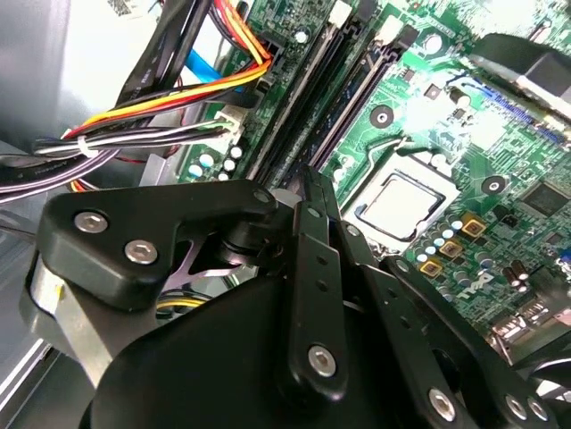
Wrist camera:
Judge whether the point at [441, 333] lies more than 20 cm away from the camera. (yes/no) no
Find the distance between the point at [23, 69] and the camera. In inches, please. about 8.0 in
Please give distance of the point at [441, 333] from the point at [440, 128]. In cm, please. about 11.7 cm
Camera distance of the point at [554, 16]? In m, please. about 0.149 m
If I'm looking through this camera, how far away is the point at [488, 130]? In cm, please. about 17.8 cm
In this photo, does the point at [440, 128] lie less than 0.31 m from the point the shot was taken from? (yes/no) yes
